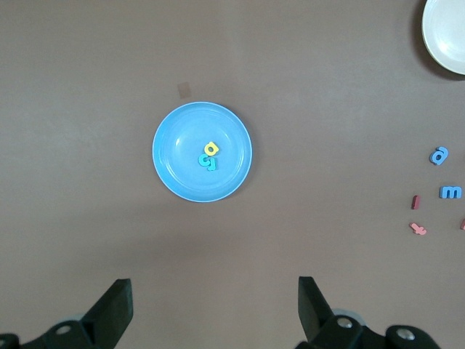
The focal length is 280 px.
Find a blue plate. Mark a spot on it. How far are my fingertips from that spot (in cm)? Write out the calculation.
Where the fingertips would meet: at (217, 284), depth ≈ 16.4 cm
Blue plate: at (196, 123), depth ≈ 56.3 cm
Ahead = object depth − fingertip depth = 56.3 − 16.4 = 39.9 cm
Right of the fingertips ≈ -6.6 cm
Down from the fingertips ≈ -16.9 cm
Total distance = √(ahead² + right² + down²) = √(39.9² + (-6.6)² + (-16.9)²) = 43.8 cm
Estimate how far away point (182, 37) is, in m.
0.550
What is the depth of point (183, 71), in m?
0.559
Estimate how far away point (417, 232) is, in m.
0.572
